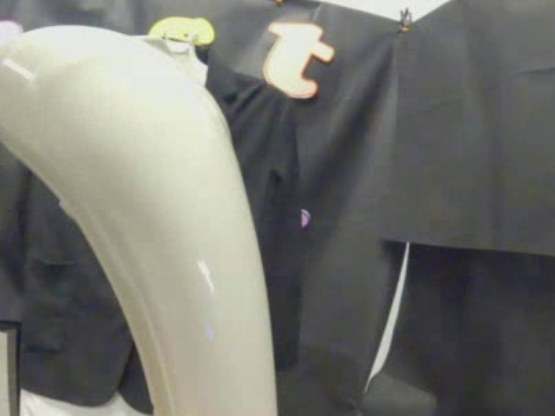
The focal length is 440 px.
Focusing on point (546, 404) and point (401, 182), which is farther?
point (401, 182)

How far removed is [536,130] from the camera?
683 millimetres

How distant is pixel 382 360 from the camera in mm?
1197

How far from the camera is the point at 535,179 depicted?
0.68m

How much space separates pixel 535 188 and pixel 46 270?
80.3cm

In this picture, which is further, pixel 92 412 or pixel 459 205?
pixel 459 205

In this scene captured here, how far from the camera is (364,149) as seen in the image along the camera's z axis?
125.7 cm

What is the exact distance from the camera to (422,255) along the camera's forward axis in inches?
44.53

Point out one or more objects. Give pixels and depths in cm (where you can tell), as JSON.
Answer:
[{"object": "cream-white garment steamer", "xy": [152, 252]}, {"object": "dark garment", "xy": [69, 306], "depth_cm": 58.5}]

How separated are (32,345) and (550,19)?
43.26 inches

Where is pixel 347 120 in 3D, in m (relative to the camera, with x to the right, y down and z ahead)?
(0.199, -0.286, 1.223)

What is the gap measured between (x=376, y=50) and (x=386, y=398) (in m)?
1.17

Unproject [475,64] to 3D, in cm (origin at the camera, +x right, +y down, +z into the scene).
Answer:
(44.4, -38.1, 87.0)

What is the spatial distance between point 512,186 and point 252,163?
46.9 centimetres

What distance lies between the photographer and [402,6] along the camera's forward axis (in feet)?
4.24

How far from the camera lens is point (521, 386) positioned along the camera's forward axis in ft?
2.14

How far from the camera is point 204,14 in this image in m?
1.15
